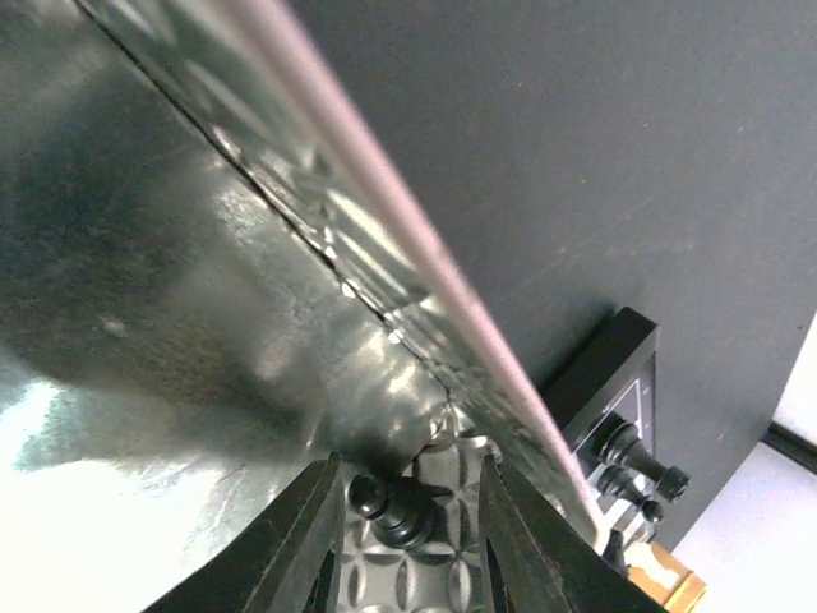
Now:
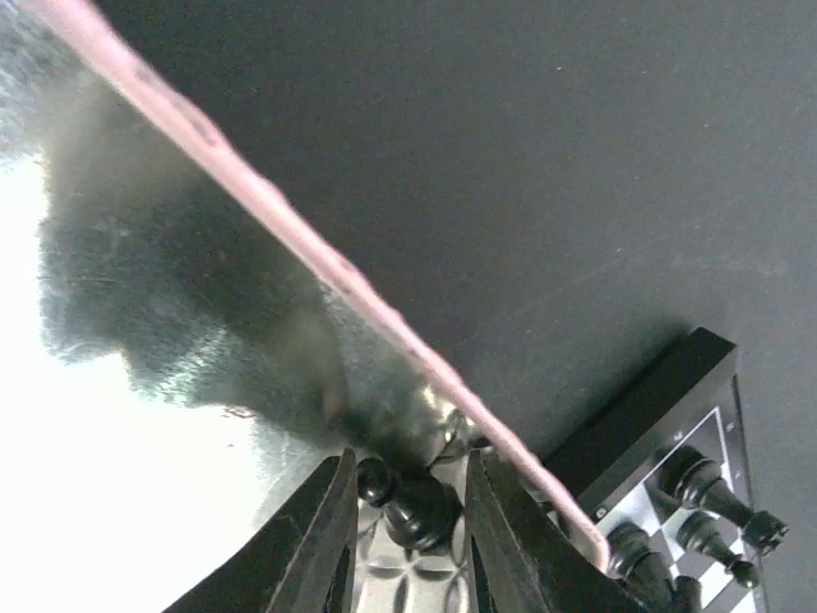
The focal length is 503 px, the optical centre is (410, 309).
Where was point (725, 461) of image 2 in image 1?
[639, 419]
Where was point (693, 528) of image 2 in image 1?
[611, 476]
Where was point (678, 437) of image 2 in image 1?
[606, 409]
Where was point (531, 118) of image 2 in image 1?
[491, 133]
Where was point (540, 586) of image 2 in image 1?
on the gripper
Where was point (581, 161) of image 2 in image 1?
[534, 170]
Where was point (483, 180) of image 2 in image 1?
[443, 200]
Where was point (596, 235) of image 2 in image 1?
[544, 238]
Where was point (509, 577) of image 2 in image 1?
on the gripper
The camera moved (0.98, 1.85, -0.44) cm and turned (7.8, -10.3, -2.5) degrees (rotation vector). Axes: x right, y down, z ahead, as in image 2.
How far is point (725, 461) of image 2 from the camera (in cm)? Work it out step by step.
In image 1: (639, 419)
Lens distortion: small
Without the rotation = (639, 419) rotated by (-7.8, 10.3, 2.5) degrees = (766, 524)
Parallax in y = 524 - 461 = 63 px
Pixels from centre = 524 - 309 = 215 px
Depth = (focal length * move down - pixels from centre * move ahead) / parallax = (503 * 1.85 - 215 * (-0.44)) / 63 = (930.55 - (-94.6)) / 63 = 1025.15 / 63 = 16.3 cm
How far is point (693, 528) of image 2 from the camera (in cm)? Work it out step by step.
In image 1: (611, 476)
Lens distortion: small
Without the rotation = (611, 476) rotated by (-7.8, 10.3, 2.5) degrees = (732, 590)
Parallax in y = 590 - 528 = 62 px
Pixels from centre = 590 - 309 = 281 px
Depth = (focal length * move down - pixels from centre * move ahead) / parallax = (503 * 1.85 - 281 * (-0.44)) / 62 = (930.55 - (-123.64)) / 62 = 1054.19 / 62 = 17.0 cm
